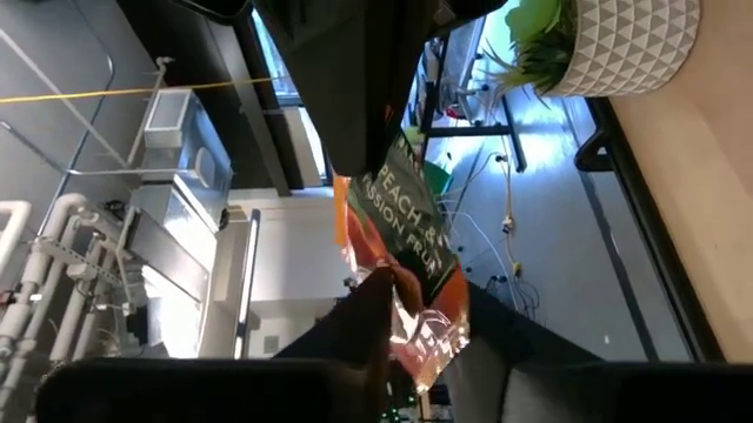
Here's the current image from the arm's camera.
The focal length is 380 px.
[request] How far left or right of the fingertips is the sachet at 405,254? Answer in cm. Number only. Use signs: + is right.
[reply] -0.3
